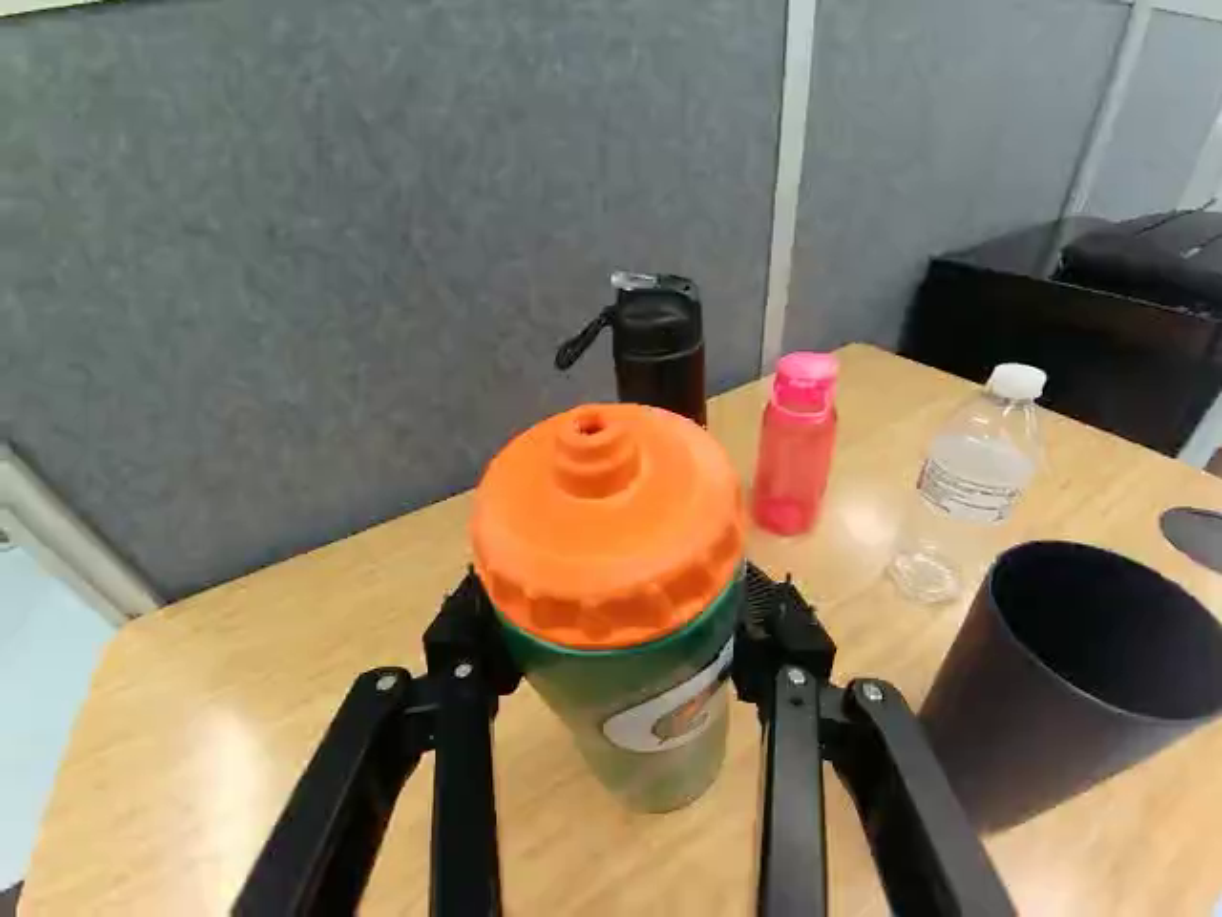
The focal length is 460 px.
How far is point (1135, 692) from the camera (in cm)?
20.8
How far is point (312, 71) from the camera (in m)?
0.347
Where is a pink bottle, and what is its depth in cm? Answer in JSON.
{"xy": [799, 415], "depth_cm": 38.0}
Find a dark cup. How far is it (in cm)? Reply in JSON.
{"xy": [1083, 660], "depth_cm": 23.4}
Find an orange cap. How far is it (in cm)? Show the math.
Pixel: (608, 511)
Endpoints: (475, 542), (742, 509)
Size in pixels = √((742 - 475)² + (542 - 509)²) = 269 px
True size ≈ 6.0 cm
Distance = focal length × true size / size in pixels = 460 × 6.0 / 269 = 10.3 cm
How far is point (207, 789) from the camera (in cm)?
31.8
